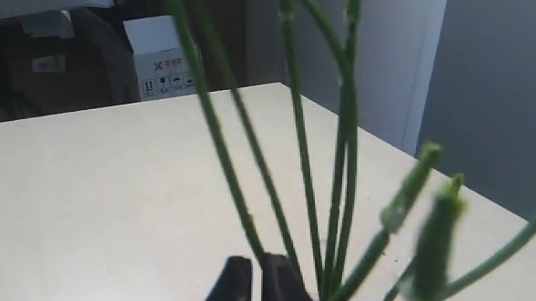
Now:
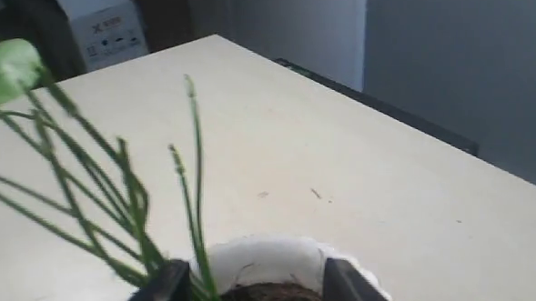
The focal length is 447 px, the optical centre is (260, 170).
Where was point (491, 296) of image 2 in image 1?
out of view
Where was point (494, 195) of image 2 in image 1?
out of view
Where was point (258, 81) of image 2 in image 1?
[320, 129]
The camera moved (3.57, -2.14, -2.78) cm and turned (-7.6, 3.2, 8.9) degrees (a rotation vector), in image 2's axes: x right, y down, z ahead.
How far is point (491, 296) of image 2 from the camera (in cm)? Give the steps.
Same point in image 1: out of view, so can't triangulate
Depth: about 32.9 cm
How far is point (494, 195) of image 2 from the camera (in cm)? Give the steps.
Same point in image 1: out of view, so can't triangulate
Depth: about 42.0 cm
